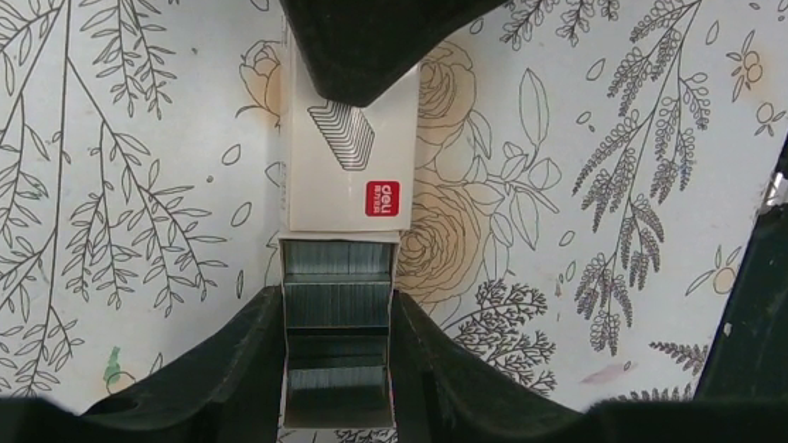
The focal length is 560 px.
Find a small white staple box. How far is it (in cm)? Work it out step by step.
Position in the image: (348, 153)
Edges: (282, 133), (415, 133)
Size in the image = 415 − 282 = 133 px
Real size ≈ 3.1 cm
Depth = focal length × real size ÷ size in the image = 560 × 3.1 ÷ 133 = 13.1 cm
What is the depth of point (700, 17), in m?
0.154
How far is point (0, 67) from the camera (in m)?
0.129
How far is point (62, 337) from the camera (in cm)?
14.4
